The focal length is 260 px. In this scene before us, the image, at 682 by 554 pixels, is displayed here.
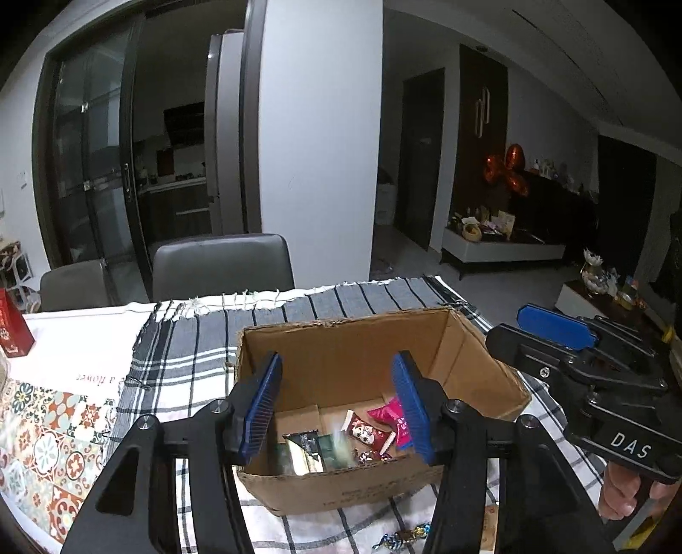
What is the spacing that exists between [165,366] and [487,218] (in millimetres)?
2791

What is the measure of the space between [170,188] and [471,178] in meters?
3.383

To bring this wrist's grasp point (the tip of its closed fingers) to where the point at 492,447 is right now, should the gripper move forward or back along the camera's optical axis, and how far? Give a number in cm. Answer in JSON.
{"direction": "back", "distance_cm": 6.7}

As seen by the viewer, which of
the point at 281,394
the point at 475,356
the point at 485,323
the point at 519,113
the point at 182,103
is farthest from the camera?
the point at 182,103

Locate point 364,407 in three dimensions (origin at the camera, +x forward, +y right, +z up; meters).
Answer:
(0.328, 0.036, -0.159)

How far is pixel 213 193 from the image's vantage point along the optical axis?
134.5cm

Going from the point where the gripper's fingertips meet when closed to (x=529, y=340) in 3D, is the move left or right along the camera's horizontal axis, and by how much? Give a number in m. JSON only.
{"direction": "right", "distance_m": 0.092}

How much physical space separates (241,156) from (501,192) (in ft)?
8.051

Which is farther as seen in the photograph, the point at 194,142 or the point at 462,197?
the point at 194,142

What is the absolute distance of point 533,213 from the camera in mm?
2329

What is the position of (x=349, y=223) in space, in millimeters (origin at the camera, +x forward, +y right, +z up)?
(1375, 62, 354)

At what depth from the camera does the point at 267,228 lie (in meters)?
1.282

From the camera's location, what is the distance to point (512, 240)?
221.5 cm

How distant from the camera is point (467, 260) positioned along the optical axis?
2.154 m

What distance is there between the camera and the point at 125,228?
1.167 m

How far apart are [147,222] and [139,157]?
0.983m

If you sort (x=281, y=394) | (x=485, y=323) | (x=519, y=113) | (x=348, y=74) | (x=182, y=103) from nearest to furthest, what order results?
(x=281, y=394)
(x=485, y=323)
(x=348, y=74)
(x=519, y=113)
(x=182, y=103)

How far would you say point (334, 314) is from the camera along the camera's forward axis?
1.736 feet

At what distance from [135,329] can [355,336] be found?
490 mm

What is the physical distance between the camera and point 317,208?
4.234 feet

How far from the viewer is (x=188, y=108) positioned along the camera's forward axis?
230.4 centimetres

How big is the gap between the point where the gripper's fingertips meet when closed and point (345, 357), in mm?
155

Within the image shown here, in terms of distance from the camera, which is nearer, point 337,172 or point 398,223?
point 337,172

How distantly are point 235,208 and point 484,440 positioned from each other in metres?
1.461

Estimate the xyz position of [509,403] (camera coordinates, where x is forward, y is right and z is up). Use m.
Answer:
(0.186, 0.157, -0.104)

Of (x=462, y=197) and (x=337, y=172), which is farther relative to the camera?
(x=462, y=197)

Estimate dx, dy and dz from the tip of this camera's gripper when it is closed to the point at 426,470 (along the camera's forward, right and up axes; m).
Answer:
(0.039, 0.073, -0.114)
